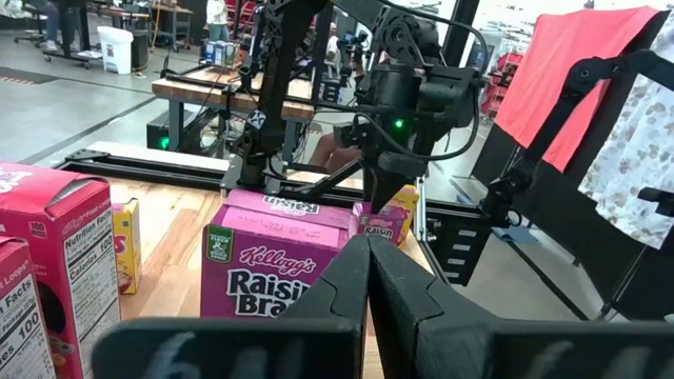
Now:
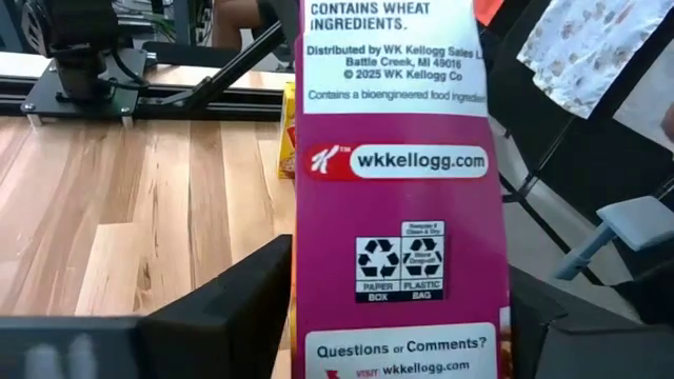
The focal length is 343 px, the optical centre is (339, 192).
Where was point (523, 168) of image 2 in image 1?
[598, 299]
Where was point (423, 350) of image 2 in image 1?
moved
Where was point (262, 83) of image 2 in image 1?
[354, 185]
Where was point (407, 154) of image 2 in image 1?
moved
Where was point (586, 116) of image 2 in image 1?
[657, 246]
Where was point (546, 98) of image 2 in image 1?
[612, 227]
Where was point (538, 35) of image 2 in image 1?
[597, 170]
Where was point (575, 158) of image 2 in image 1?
[655, 291]
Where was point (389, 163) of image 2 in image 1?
moved
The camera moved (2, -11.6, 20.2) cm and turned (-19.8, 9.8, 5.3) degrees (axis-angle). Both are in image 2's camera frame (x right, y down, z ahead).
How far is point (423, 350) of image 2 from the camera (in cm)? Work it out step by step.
Same point in image 1: it moved, so can't triangulate
Estimated depth ≈ 6.7 cm
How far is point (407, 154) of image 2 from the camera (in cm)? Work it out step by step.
Same point in image 1: it moved, so can't triangulate
Estimated depth ≈ 6.9 cm
